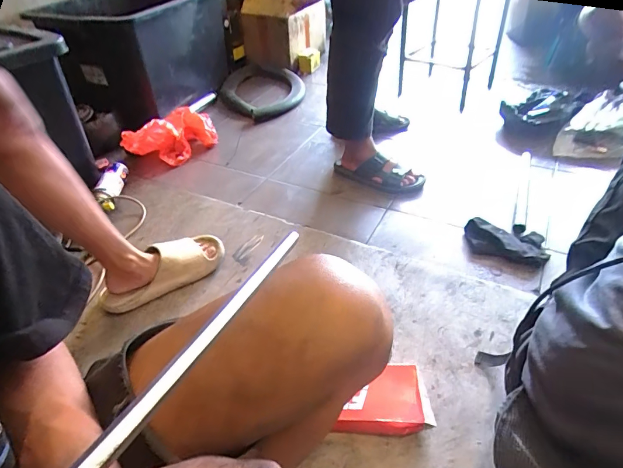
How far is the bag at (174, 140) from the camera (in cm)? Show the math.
Edges: (127, 152), (209, 117)
Actual size ~ 32.0 cm
Size in pixels = sqrt((209 - 127)**2 + (152 - 117)**2) = 89 px
Focal length ~ 400 px
Depth = focal length * actual size / size in pixels = 400 * 32.0 / 89 = 143.8 cm
